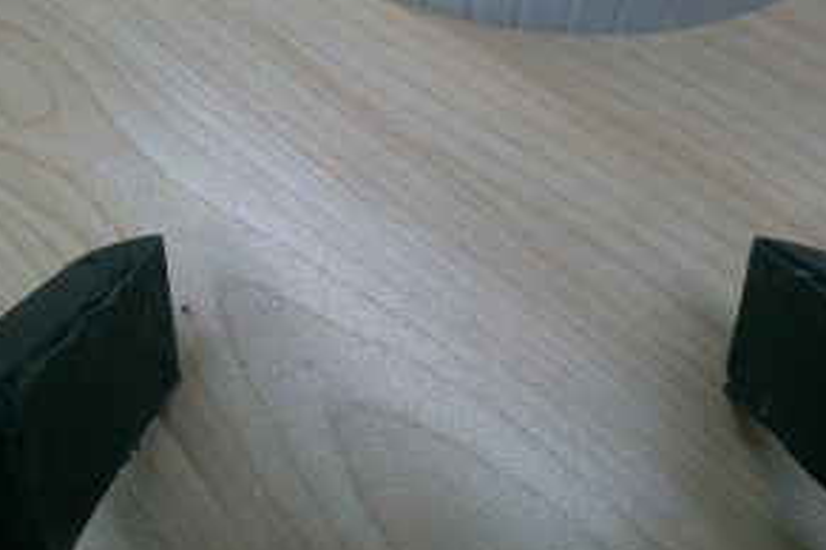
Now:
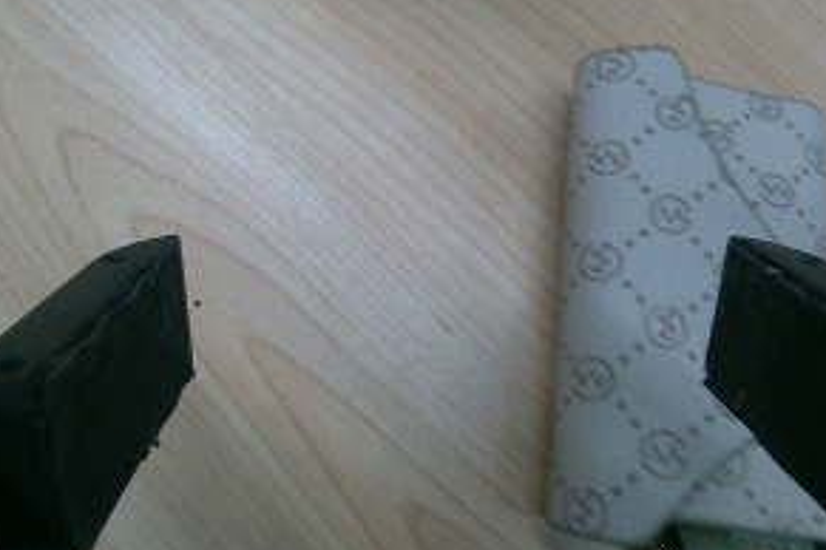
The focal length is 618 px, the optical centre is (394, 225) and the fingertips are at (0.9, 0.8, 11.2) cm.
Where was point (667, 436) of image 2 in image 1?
out of view
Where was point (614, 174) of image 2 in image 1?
out of view
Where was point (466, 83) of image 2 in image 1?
[771, 180]
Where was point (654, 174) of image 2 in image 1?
out of view
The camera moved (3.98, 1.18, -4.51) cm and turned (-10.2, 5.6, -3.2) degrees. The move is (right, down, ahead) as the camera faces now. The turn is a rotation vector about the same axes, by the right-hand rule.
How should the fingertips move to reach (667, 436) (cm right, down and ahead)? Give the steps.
In image 1: out of view, so can't triangulate
Estimated depth ≈ 11.3 cm
Right of the camera = (x - centre x) * depth / focal length = (667 - 394) * 11.3 / 618 = 5.0 cm
Down from the camera = (y - centre y) * depth / focal length = (436 - 225) * 11.3 / 618 = 3.9 cm
Offset = (right, down, depth) - fingertips = (5.0, 3.9, 11.3) - (0.9, 0.8, 11.2) = (4.1, 3.1, 0.1) cm
Would closing now pinch that exact spot? no
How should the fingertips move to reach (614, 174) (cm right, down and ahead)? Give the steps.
In image 1: out of view, so can't triangulate
Estimated depth ≈ 13.2 cm
Right of the camera = (x - centre x) * depth / focal length = (614 - 394) * 13.2 / 618 = 4.7 cm
Down from the camera = (y - centre y) * depth / focal length = (174 - 225) * 13.2 / 618 = -1.1 cm
Offset = (right, down, depth) - fingertips = (4.7, -1.1, 13.2) - (0.9, 0.8, 11.2) = (3.8, -1.9, 2.0) cm
Would closing now pinch that exact spot? no
